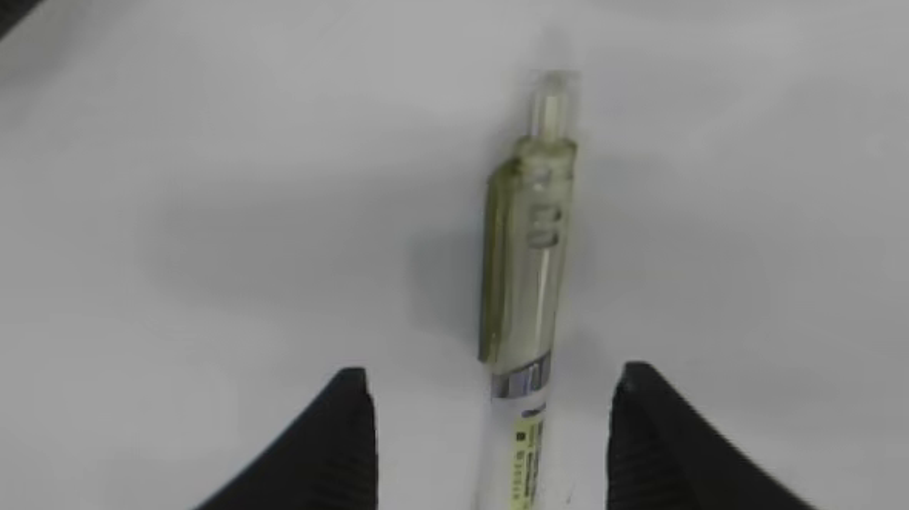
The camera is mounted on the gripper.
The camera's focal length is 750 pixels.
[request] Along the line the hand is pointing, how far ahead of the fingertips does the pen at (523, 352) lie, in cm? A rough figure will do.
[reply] Around 2 cm forward.
